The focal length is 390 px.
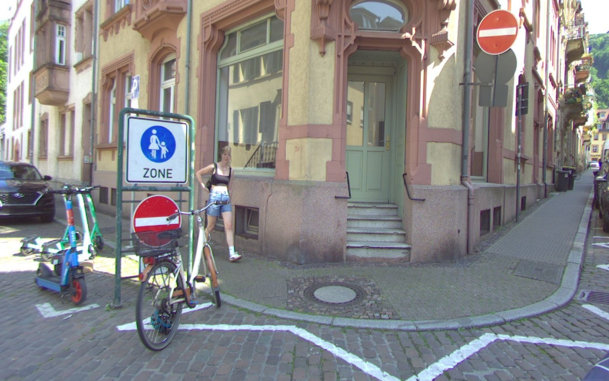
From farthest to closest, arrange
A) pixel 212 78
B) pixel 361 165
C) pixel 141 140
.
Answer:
pixel 212 78 → pixel 361 165 → pixel 141 140

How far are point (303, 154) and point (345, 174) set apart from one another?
1275mm

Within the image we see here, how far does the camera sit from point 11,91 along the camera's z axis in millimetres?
28128

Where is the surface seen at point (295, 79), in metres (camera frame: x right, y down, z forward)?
(-0.14, -1.65, 6.06)

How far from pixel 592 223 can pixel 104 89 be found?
1415cm

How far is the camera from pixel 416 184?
595cm

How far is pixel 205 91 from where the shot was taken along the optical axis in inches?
317

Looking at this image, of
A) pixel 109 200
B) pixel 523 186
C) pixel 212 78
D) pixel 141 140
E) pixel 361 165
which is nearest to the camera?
pixel 141 140

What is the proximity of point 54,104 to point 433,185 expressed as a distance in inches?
667

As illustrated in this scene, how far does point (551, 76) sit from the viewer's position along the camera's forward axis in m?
15.6

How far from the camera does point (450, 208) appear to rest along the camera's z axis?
596 cm

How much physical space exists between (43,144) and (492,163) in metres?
20.6

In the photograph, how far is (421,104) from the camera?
19.6 feet

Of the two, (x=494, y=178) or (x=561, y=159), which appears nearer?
(x=494, y=178)

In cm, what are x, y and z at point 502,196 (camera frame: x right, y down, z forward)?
(422, 11, 859)

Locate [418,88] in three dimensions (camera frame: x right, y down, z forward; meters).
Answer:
(1.75, -1.50, 6.06)

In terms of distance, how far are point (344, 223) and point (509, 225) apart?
4.94 m

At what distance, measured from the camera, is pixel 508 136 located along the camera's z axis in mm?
9575

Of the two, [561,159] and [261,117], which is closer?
[261,117]

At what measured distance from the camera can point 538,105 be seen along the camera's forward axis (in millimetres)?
13317

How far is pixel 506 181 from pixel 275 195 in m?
6.04

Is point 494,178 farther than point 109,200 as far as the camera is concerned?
No

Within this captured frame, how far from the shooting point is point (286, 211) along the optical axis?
605cm
